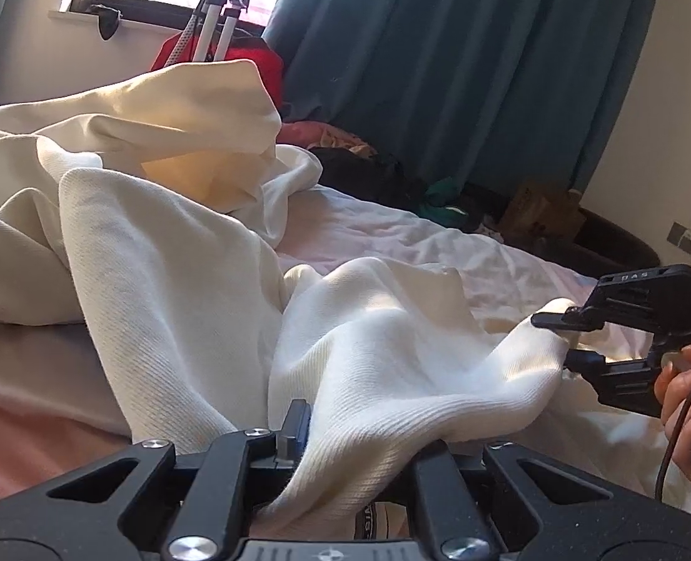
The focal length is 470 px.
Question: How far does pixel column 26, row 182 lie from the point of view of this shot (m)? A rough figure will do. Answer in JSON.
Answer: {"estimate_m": 0.3}

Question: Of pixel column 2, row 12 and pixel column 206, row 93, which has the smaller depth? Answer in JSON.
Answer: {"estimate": "pixel column 206, row 93"}

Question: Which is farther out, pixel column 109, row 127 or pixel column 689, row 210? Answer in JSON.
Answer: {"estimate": "pixel column 689, row 210"}

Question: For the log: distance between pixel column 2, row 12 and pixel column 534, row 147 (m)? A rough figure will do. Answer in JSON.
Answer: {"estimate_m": 2.2}

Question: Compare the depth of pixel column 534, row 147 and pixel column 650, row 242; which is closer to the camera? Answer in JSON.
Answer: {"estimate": "pixel column 650, row 242"}

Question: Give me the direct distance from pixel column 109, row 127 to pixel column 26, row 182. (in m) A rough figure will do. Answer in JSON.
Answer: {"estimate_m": 0.1}

